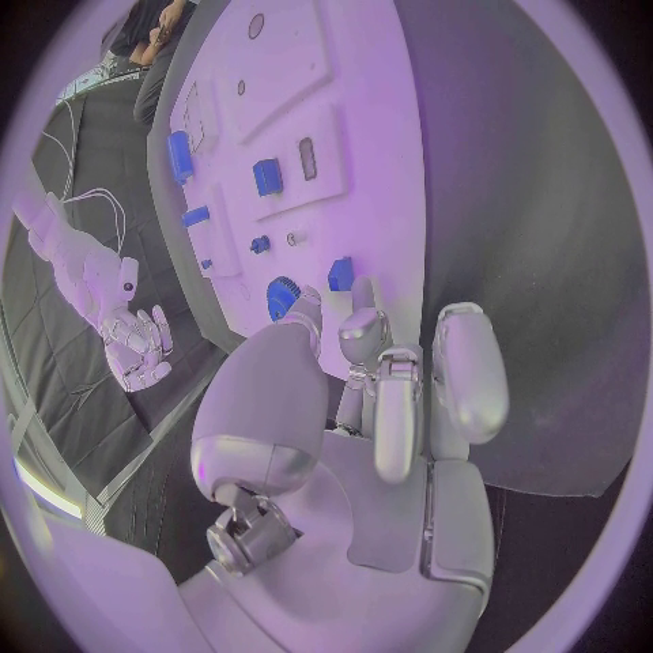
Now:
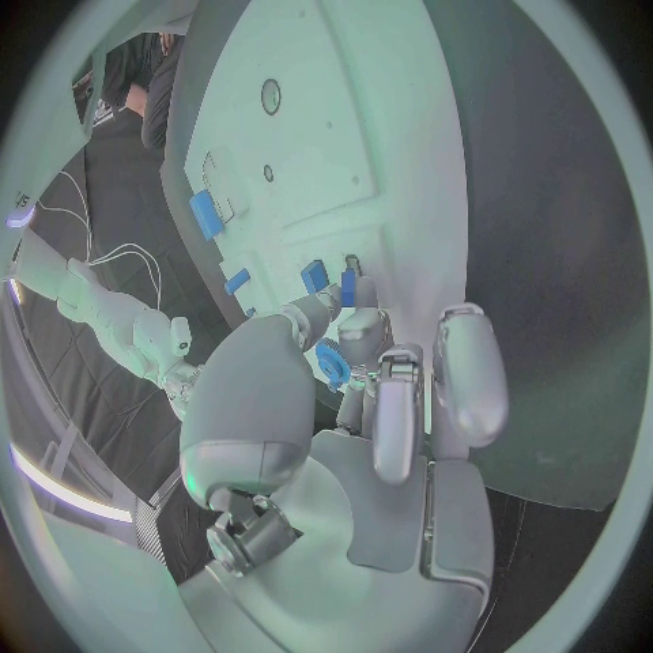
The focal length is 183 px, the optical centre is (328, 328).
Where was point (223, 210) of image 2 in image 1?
[195, 137]
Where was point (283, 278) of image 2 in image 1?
[240, 205]
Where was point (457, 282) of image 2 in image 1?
[412, 145]
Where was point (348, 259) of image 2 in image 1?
[301, 145]
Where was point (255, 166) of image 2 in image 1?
[231, 86]
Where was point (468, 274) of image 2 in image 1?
[424, 141]
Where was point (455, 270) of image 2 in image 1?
[408, 132]
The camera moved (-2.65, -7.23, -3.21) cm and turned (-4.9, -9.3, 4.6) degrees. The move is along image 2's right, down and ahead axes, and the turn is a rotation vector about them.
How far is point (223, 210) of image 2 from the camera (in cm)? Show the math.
Same point in image 1: (195, 137)
Lens distortion: too large to triangulate
Depth ≈ 18.4 cm
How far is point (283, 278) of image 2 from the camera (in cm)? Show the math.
Same point in image 1: (240, 205)
Lens distortion: too large to triangulate
Depth ≈ 21.6 cm
